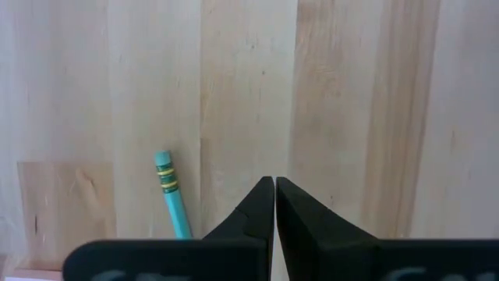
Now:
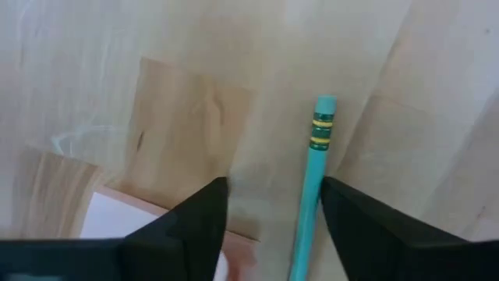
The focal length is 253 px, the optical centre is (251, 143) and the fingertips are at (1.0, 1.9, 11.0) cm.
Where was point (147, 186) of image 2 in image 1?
[53, 258]
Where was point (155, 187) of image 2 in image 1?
[59, 257]
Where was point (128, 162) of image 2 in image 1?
[30, 244]
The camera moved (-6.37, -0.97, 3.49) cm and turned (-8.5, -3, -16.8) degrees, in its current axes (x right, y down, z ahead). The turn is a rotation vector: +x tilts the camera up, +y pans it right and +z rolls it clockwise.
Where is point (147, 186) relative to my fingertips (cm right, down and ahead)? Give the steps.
Match in image 1: (53, 258)
Lens distortion: small
Without the rotation = (53, 258) rotated by (8.5, 3, 16.8) degrees = (63, 158)
Parallax in x = 63 - 147 = -84 px
Pixels from centre = 63 - 251 = -188 px
Depth = (focal length * move right - pixels from centre * move ahead) / parallax = (253 * (-6.37) - (-188) * 3.49) / (-84) = (-1611.61 - (-656.12)) / (-84) = -955.49 / (-84) = 11.4 cm
Right of the camera = (x - centre x) * depth / focal length = (147 - 251) * 11.4 / 253 = -4.7 cm
Down from the camera = (y - centre y) * depth / focal length = (186 - 143) * 11.4 / 253 = 1.9 cm
Offset = (right, down, depth) - fingertips = (-4.7, 1.9, 11.4) - (1.0, 1.9, 11.0) = (-5.7, 0.0, 0.4) cm
Would the fingertips close on that exact spot? no
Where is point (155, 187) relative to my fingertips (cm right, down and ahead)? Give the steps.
Match in image 1: (59, 257)
Lens distortion: small
Without the rotation = (59, 257) rotated by (8.5, 3, 16.8) degrees = (68, 159)
Parallax in x = 68 - 155 = -87 px
Pixels from centre = 68 - 251 = -183 px
Depth = (focal length * move right - pixels from centre * move ahead) / parallax = (253 * (-6.37) - (-183) * 3.49) / (-87) = (-1611.61 - (-638.67)) / (-87) = -972.94 / (-87) = 11.2 cm
Right of the camera = (x - centre x) * depth / focal length = (155 - 251) * 11.2 / 253 = -4.2 cm
Down from the camera = (y - centre y) * depth / focal length = (187 - 143) * 11.2 / 253 = 1.9 cm
Offset = (right, down, depth) - fingertips = (-4.2, 1.9, 11.2) - (1.0, 1.9, 11.0) = (-5.2, 0.0, 0.2) cm
Would the fingertips close on that exact spot? no
